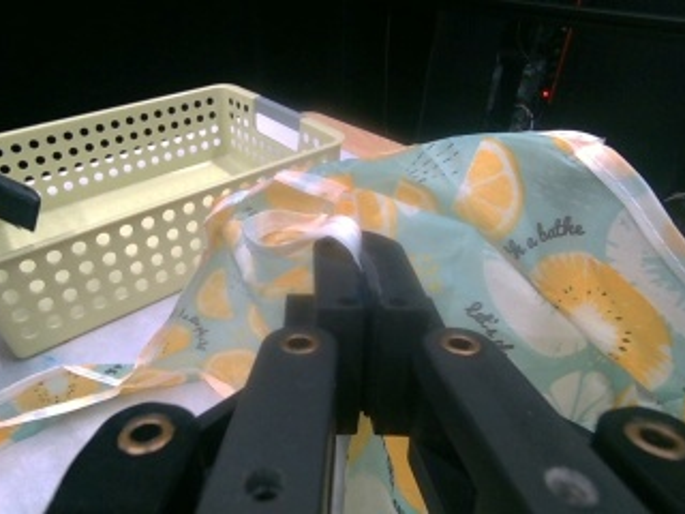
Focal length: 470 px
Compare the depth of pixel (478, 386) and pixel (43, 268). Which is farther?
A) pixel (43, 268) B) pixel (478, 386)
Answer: A) pixel (43, 268)
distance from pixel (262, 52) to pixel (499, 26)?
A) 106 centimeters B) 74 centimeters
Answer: B) 74 centimeters
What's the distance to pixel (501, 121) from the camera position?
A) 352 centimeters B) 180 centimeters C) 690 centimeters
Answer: B) 180 centimeters
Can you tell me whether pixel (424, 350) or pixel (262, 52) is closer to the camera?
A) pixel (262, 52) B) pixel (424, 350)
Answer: B) pixel (424, 350)
